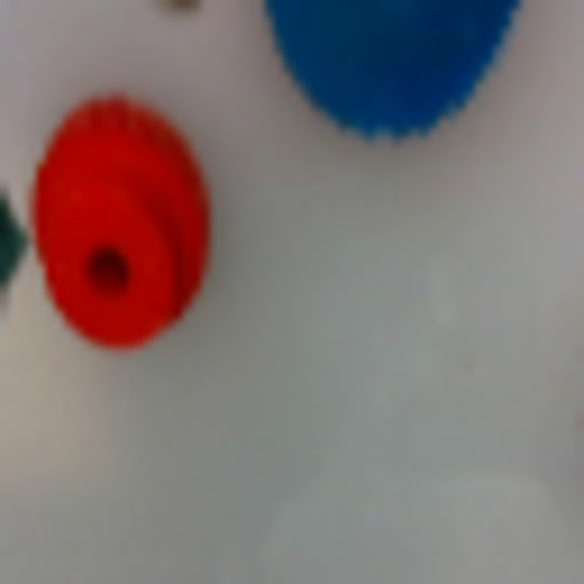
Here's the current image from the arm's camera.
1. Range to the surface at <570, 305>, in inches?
It's about 9.7 in away.
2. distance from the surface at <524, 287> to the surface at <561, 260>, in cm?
Just about 1.7 cm.
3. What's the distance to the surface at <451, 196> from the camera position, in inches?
About 9.2 in.
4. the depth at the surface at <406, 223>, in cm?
Around 23.9 cm.
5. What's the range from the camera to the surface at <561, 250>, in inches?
Roughly 9.4 in from the viewpoint.
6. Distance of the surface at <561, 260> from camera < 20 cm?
No
